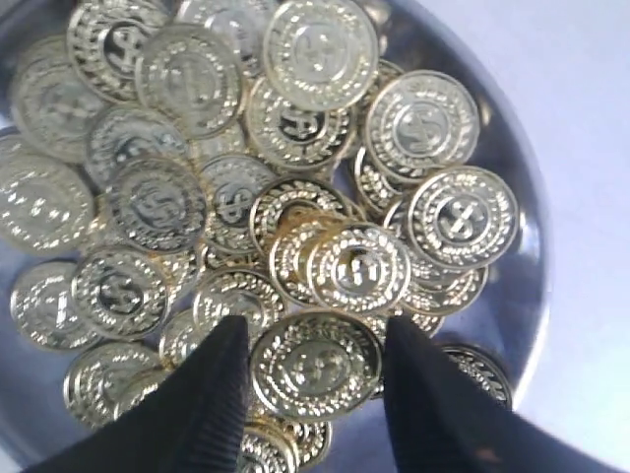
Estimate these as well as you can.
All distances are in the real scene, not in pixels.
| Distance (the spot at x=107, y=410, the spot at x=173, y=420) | 4in |
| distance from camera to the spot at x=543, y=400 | 7in |
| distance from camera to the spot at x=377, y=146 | 5in |
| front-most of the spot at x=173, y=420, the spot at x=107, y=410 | the spot at x=173, y=420 |
